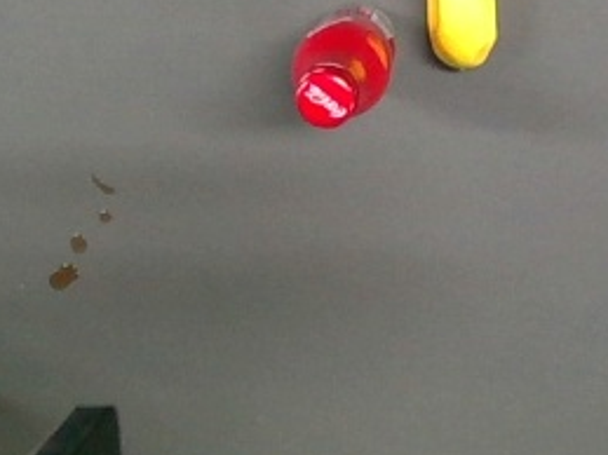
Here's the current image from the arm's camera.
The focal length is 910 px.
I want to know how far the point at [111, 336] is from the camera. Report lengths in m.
0.672 metres.
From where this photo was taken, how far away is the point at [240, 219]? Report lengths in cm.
It's about 63.1 centimetres away.
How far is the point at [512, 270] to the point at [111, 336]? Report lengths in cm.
They're about 28.4 centimetres apart.
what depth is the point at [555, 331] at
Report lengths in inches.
Around 24.9 inches.
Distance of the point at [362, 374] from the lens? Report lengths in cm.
Roughly 66.0 centimetres.
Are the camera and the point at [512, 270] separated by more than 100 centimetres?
nope
